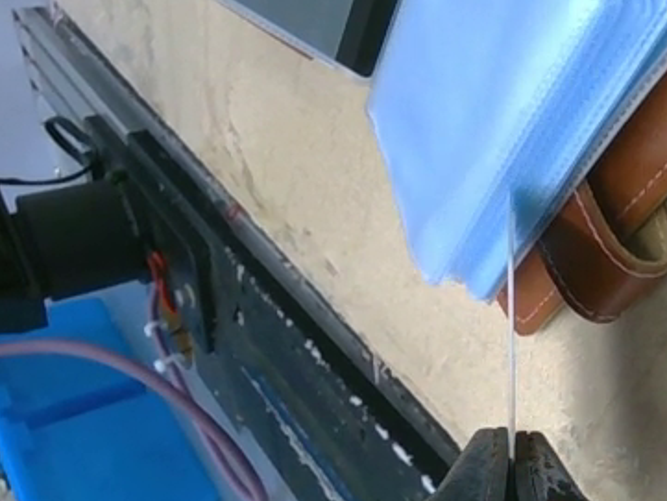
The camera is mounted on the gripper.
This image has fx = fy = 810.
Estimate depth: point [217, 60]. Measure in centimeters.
Around 35.8 cm.
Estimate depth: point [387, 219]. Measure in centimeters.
Around 25.7 cm.
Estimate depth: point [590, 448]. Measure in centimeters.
Around 19.1 cm.
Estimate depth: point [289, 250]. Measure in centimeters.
Around 34.6 cm.
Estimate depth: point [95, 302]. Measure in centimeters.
Around 75.2 cm.
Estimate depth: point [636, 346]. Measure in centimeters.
Around 16.5 cm.
